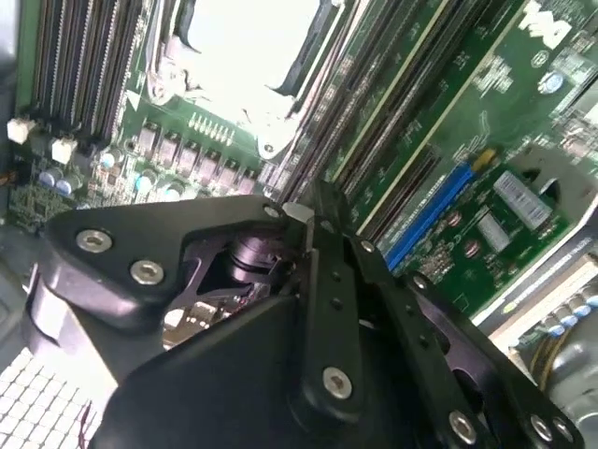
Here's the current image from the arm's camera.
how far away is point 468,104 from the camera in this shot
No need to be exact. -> 16 cm
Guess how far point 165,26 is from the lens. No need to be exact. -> 15 cm
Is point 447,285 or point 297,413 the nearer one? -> Point 297,413
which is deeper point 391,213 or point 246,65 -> Point 391,213
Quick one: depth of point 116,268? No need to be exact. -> 7 cm
